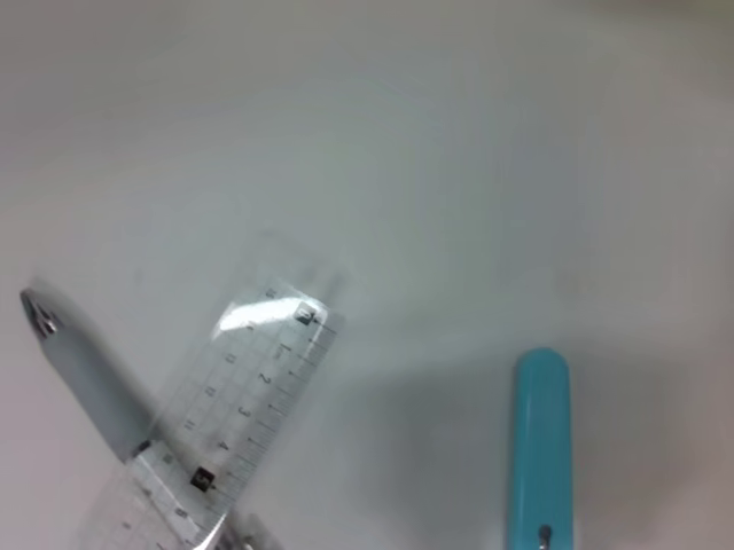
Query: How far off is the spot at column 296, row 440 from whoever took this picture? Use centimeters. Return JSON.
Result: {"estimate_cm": 19.2}
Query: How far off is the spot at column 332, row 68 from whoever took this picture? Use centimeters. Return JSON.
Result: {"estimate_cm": 21.5}
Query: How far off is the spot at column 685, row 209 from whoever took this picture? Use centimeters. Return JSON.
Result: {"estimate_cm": 21.4}
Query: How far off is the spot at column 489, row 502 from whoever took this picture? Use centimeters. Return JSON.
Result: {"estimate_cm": 19.3}
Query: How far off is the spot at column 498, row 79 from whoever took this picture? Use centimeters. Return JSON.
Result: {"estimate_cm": 21.8}
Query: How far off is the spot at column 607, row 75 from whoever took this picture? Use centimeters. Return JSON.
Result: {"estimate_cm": 22.0}
